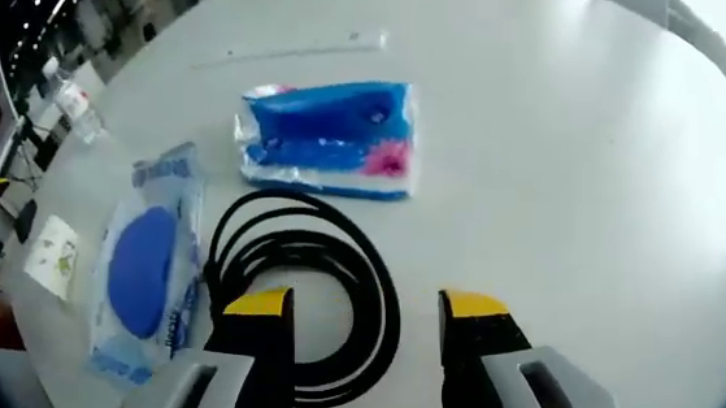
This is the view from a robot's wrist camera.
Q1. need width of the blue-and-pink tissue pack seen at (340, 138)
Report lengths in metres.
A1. about 0.074 metres

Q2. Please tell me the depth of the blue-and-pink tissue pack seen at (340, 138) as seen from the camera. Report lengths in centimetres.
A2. about 20.0 centimetres

